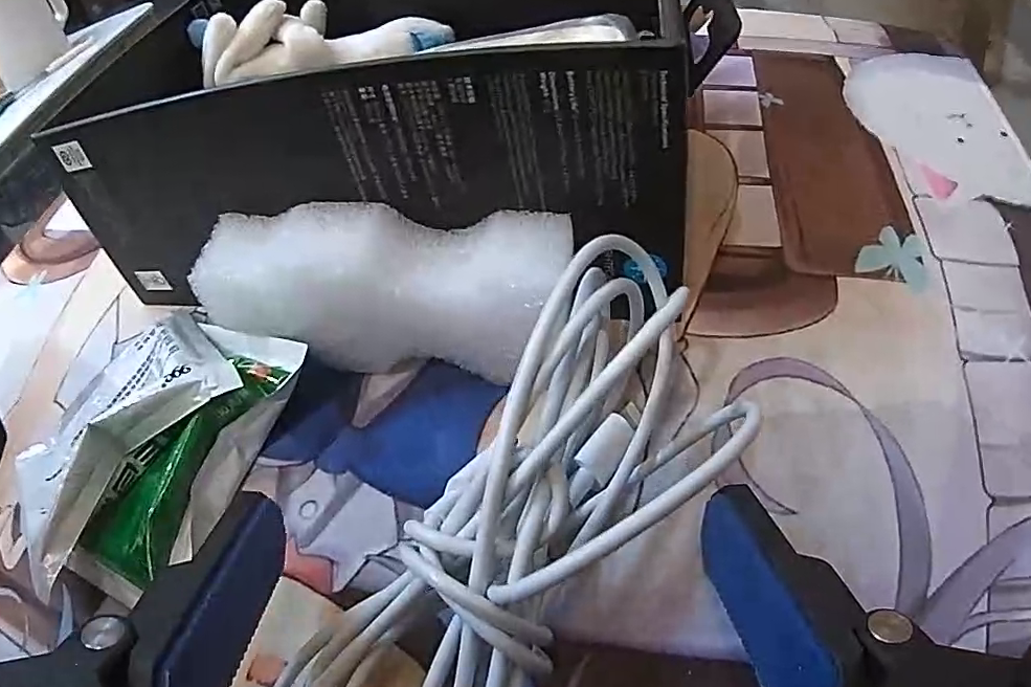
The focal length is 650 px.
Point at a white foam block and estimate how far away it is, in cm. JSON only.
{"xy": [352, 280], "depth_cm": 13.5}
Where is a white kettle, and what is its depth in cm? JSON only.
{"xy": [15, 10], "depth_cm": 76.9}
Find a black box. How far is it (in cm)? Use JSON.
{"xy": [450, 138], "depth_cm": 12.7}
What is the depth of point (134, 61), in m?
0.18
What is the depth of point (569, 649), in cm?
11.1
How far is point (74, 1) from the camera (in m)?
2.12
